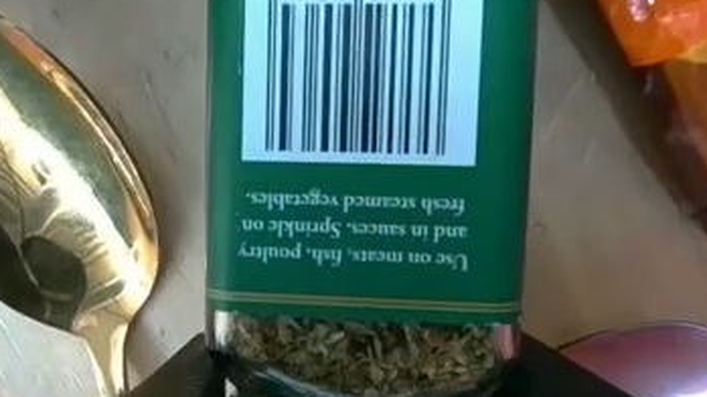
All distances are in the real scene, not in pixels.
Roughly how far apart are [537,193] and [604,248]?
16 millimetres

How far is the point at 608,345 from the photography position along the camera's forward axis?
0.121 meters

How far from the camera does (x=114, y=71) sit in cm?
12.1

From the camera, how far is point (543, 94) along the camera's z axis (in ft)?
0.395

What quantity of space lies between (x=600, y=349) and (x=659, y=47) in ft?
0.171

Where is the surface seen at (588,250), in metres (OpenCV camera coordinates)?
(0.042, 0.010, 0.122)

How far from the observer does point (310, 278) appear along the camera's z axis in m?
0.081

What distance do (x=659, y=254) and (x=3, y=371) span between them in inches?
5.06

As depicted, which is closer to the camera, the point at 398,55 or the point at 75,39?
the point at 398,55

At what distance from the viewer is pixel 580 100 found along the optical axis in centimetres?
12.0

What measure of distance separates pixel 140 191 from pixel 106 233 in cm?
1.1

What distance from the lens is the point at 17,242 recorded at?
0.394 ft

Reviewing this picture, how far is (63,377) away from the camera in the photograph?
0.126m

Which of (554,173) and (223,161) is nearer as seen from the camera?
(223,161)

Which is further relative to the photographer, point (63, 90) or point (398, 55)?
point (63, 90)

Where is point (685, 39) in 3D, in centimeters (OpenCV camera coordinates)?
(4.9, -2.4, 10.5)

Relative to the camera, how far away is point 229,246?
82mm

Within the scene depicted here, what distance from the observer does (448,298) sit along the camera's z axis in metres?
0.081

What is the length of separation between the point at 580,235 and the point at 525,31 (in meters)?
0.052

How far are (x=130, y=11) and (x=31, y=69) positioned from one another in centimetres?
2.1

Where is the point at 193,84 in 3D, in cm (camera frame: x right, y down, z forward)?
(-3.0, -2.1, 12.1)
